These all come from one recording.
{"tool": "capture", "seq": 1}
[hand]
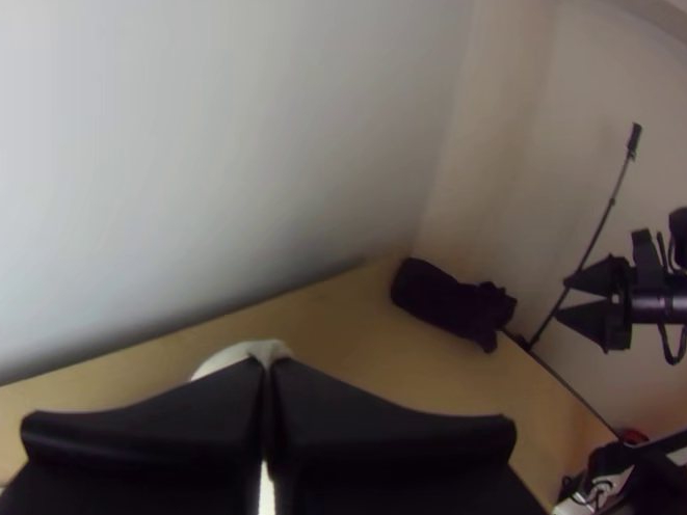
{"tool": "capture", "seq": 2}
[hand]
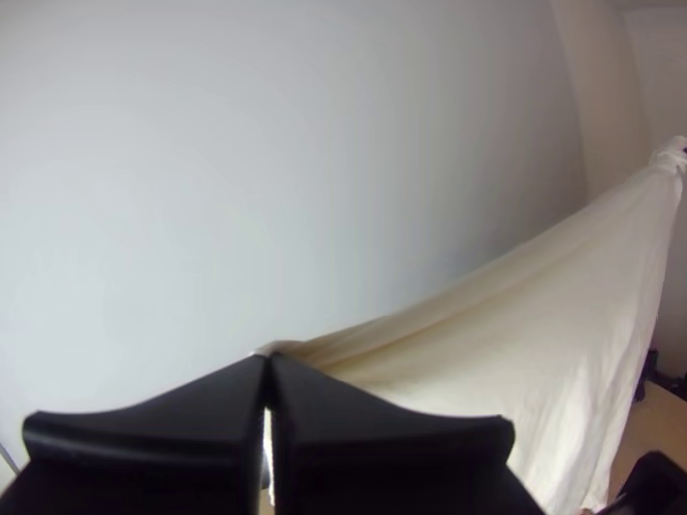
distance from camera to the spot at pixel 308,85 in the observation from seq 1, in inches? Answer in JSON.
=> {"estimate_in": 24.1}
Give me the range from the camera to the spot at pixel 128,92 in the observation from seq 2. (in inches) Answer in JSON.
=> {"estimate_in": 12.4}
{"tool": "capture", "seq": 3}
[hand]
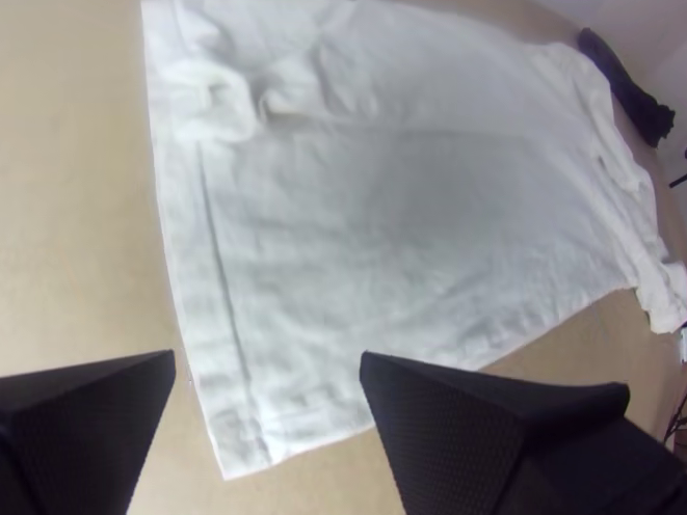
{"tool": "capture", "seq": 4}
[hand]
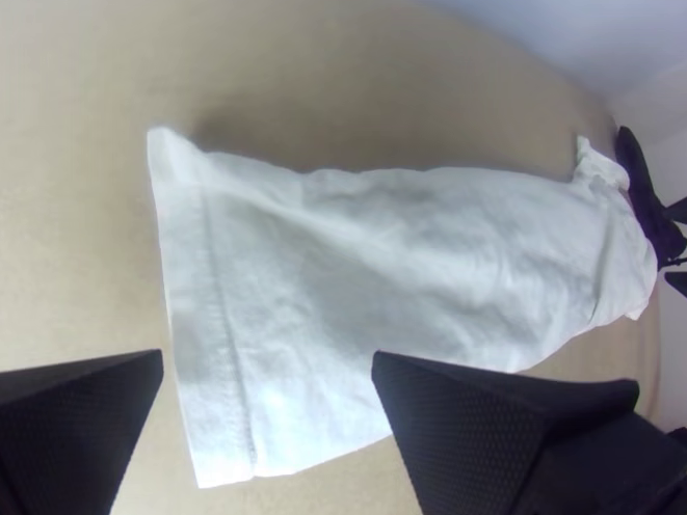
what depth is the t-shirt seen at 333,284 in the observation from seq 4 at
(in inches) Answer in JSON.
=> {"estimate_in": 6.5}
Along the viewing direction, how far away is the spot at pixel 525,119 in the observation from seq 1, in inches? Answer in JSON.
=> {"estimate_in": 58.3}
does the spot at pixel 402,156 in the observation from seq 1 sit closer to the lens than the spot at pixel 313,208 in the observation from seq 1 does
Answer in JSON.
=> {"estimate": false}
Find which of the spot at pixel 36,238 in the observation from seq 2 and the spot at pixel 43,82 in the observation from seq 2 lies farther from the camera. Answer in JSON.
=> {"estimate": "spot at pixel 36,238 in the observation from seq 2"}
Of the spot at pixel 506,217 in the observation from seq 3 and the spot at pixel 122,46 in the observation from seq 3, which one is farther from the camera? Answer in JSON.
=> {"estimate": "spot at pixel 506,217 in the observation from seq 3"}
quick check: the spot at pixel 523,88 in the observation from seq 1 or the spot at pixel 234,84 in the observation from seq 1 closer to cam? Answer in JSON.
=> {"estimate": "spot at pixel 234,84 in the observation from seq 1"}
